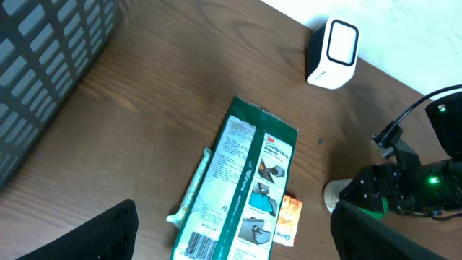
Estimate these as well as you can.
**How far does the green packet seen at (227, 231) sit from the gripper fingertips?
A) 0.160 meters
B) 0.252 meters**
B)

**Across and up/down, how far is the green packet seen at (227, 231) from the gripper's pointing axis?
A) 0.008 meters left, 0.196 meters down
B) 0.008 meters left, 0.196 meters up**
A)

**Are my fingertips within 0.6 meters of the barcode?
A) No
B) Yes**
B)

